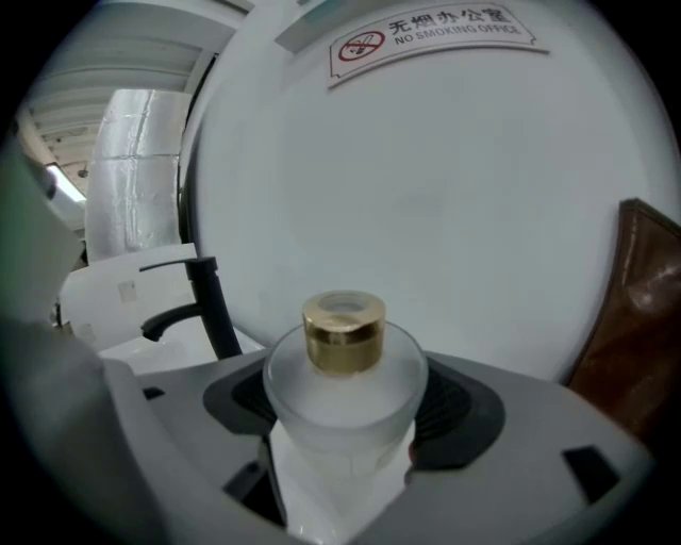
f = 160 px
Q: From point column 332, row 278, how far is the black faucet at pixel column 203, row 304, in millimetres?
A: distance from point column 332, row 278 to the black faucet at pixel column 203, row 304 is roughly 177 mm
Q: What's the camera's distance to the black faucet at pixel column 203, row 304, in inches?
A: The black faucet at pixel column 203, row 304 has a depth from the camera of 6.7 in.
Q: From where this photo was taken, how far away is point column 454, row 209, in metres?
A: The distance from the camera to point column 454, row 209 is 0.103 m.
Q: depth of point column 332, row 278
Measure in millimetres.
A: The z-distance from the camera to point column 332, row 278 is 181 mm.
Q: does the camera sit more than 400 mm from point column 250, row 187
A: No
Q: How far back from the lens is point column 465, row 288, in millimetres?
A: Measured from the camera, point column 465, row 288 is 109 mm away.
